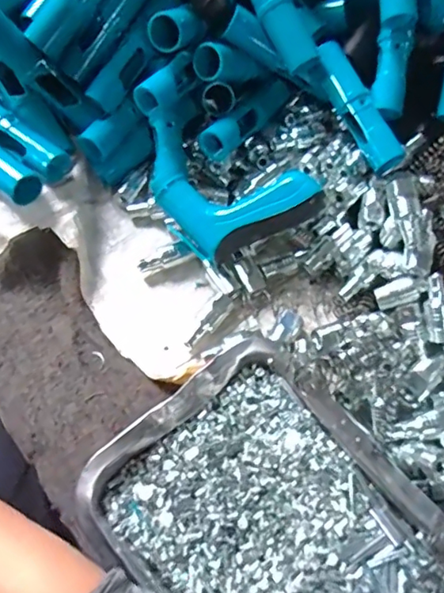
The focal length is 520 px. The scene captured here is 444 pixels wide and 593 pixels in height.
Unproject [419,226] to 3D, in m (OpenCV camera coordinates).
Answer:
(0.154, -0.055, 0.396)

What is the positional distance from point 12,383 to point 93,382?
6.2 cm

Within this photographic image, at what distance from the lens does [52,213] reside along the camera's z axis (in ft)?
1.499

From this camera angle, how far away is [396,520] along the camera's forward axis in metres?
0.363

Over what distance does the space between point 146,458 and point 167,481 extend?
2.1 cm

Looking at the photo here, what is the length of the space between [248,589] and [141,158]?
375 mm

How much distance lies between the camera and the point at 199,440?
38.6cm

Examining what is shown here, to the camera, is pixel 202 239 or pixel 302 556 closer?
pixel 302 556

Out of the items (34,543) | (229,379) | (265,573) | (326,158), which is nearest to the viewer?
(34,543)

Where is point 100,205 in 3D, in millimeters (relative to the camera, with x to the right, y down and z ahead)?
(-115, -87, 505)

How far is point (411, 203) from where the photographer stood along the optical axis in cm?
39.3

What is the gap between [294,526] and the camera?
14.33 inches

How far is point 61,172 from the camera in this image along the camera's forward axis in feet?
1.545

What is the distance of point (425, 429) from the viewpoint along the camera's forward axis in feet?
1.225

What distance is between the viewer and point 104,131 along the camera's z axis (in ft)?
1.559

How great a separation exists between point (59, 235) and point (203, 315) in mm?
139

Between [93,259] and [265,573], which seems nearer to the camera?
[265,573]

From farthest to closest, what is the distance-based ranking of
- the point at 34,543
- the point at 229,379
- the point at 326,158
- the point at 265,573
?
the point at 326,158
the point at 229,379
the point at 265,573
the point at 34,543

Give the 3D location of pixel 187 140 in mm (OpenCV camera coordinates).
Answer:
(-34, -156, 521)

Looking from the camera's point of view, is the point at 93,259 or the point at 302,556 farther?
the point at 93,259

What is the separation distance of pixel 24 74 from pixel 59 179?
3.71 inches

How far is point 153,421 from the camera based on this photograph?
37.5cm

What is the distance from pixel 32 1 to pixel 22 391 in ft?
1.112
